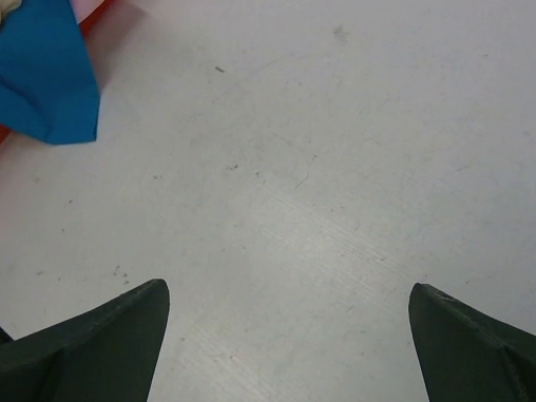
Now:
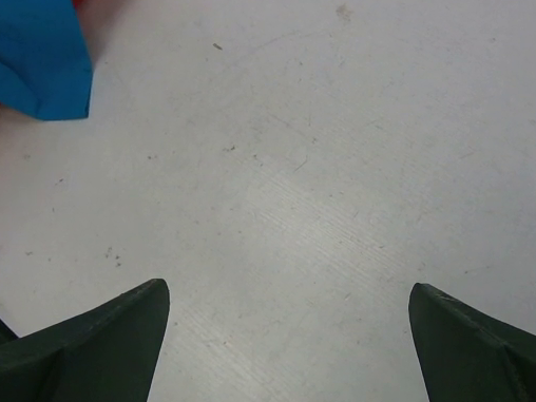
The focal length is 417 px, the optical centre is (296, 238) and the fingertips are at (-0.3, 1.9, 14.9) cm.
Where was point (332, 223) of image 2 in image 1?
[334, 237]
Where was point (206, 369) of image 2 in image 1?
[213, 384]
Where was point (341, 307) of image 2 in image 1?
[345, 319]
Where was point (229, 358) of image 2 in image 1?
[235, 372]
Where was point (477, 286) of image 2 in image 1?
[478, 296]
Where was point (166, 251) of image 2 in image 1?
[172, 268]
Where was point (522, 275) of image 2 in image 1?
[523, 284]
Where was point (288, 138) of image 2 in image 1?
[289, 156]
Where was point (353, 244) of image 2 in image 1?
[355, 257]
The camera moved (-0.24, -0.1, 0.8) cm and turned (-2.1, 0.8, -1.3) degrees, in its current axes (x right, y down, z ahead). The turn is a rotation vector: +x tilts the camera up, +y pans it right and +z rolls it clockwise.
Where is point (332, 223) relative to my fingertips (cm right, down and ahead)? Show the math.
In image 1: (334, 237)
Lens distortion: small
Corrected for the turn = (334, 237) rotated by (2.1, -0.8, 1.3) degrees = (328, 223)
Shift in x = 328 - 332 = -4 px, too small to triangulate
Depth by eye: about 36.2 cm
Right of the camera = (x - centre x) * depth / focal length = (332 - 296) * 36.2 / 417 = 3.1 cm
Down from the camera = (y - centre y) * depth / focal length = (223 - 238) * 36.2 / 417 = -1.3 cm
From the fingertips = (right, down, depth) - fingertips = (3.1, -1.3, 36.2) - (-0.3, 1.9, 14.9) = (3.4, -3.2, 21.3) cm
Would the fingertips close on that exact spot? no
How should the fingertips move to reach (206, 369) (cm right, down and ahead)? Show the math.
In image 1: (213, 384)
Lens distortion: small
Corrected for the turn = (213, 384) rotated by (2.1, -0.8, 1.3) degrees = (205, 365)
Shift in y = 365 - 369 = -4 px, too small to triangulate
Depth by eye: about 35.7 cm
Right of the camera = (x - centre x) * depth / focal length = (206 - 296) * 35.7 / 417 = -7.7 cm
Down from the camera = (y - centre y) * depth / focal length = (369 - 238) * 35.7 / 417 = 11.2 cm
From the fingertips = (right, down, depth) - fingertips = (-7.7, 11.2, 35.7) - (-0.3, 1.9, 14.9) = (-7.4, 9.3, 20.8) cm
Would the fingertips close on that exact spot? no
